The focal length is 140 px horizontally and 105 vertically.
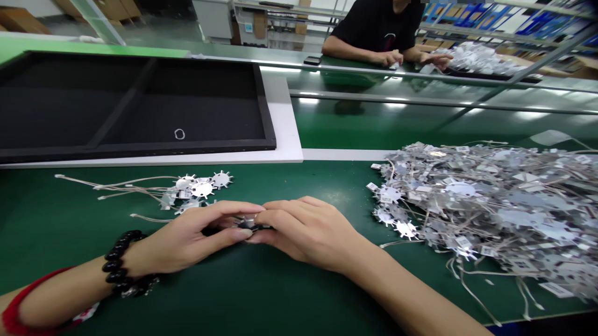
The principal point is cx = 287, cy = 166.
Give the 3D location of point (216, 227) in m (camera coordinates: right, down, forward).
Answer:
(-0.083, 0.094, 0.169)

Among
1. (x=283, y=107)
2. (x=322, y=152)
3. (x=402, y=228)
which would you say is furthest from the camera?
(x=283, y=107)

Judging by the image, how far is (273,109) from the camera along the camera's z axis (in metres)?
0.34

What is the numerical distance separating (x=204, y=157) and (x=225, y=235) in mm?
186

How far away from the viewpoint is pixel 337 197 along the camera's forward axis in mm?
250

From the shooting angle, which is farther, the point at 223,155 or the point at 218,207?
the point at 223,155

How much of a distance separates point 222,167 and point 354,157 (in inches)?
10.49

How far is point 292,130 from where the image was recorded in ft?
1.02

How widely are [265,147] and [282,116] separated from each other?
0.428ft

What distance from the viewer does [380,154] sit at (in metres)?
0.32

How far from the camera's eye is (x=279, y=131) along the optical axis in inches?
12.01

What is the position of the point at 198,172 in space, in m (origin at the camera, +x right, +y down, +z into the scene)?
(-0.153, 0.013, 0.249)

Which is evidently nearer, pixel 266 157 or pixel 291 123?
pixel 266 157

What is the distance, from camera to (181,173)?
0.24 metres

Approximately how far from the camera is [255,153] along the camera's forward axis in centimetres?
27.2

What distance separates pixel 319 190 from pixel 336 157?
0.11m

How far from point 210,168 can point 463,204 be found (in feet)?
1.31

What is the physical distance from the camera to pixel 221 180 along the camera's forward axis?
0.789 feet

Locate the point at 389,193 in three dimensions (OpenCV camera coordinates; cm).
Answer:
(17.2, 5.8, 24.4)

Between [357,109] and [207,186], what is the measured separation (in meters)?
1.32

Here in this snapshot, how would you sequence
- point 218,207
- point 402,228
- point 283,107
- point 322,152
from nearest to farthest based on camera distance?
point 218,207
point 402,228
point 322,152
point 283,107

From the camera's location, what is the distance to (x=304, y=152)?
30.8 cm

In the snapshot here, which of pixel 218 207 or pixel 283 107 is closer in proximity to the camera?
pixel 218 207
